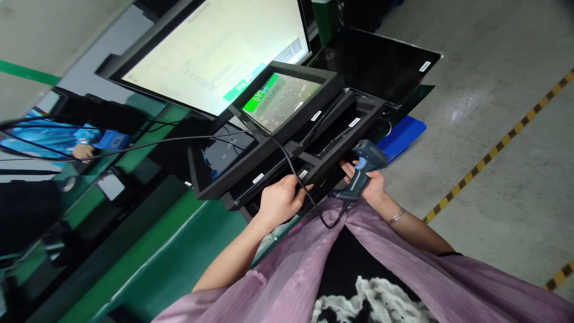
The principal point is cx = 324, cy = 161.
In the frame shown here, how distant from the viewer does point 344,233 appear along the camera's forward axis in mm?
275

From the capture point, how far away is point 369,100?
0.995 feet

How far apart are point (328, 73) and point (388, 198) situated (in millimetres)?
363

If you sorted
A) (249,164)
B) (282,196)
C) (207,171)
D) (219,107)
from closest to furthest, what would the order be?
(282,196) < (249,164) < (207,171) < (219,107)

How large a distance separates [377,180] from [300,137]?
0.22 metres

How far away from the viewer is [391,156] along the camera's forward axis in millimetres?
808

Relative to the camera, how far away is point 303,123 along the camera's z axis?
0.965 feet

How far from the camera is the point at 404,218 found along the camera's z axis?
30.1cm

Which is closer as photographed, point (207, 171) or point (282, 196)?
point (282, 196)

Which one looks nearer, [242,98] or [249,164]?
[249,164]

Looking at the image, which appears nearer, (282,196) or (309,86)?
(282,196)

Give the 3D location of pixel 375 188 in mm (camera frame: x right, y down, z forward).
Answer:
(117, 82, 329)

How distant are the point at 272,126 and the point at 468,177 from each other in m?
1.54

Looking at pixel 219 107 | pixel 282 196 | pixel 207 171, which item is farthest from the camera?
pixel 219 107

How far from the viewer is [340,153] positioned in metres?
0.30

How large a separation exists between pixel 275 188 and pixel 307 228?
7.99 inches

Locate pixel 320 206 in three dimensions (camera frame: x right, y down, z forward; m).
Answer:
(-0.013, 0.227, 0.544)

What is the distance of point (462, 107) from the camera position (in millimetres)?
1150

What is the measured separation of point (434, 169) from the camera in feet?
3.83

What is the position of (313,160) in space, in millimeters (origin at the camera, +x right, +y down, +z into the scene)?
(-21, -2, 290)

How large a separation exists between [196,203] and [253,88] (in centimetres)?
70.4

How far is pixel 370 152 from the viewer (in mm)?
294

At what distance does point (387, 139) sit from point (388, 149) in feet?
0.23
